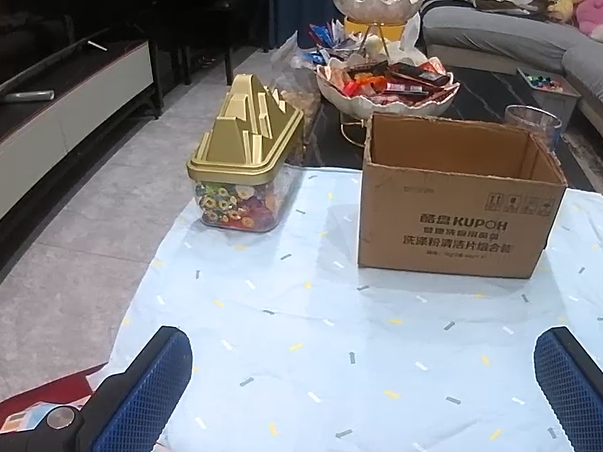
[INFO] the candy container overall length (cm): 21.3
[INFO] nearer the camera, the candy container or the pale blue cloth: pale blue cloth
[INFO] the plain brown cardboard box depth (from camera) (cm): 45.1
